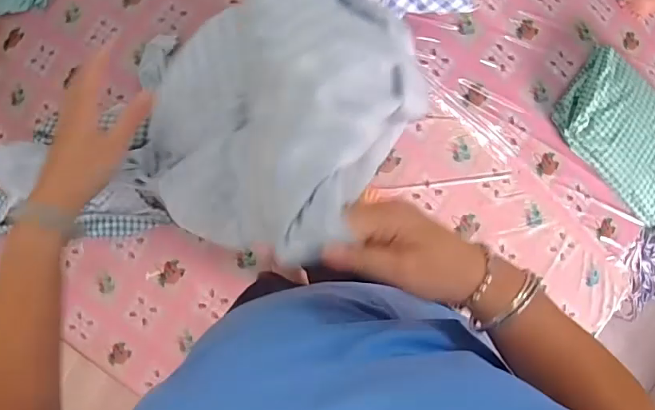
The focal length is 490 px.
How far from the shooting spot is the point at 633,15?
1.401 metres

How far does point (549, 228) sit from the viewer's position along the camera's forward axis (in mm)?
1351

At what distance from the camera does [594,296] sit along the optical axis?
1375 millimetres

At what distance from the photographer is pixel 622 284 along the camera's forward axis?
4.559 feet

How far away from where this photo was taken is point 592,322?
1378mm

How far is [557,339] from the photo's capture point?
1.050 feet

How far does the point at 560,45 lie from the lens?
1369 mm

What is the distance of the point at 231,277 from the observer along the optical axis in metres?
1.309

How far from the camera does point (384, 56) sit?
0.417 metres

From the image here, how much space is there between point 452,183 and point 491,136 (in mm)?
184

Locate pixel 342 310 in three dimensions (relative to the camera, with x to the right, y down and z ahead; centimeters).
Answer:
(1.3, 8.7, 39.8)

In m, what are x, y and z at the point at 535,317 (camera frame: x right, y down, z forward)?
(0.154, 0.076, 0.331)

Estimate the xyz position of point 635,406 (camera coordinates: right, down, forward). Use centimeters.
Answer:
(23.8, 13.6, 29.4)

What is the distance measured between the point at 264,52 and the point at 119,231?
3.338 ft
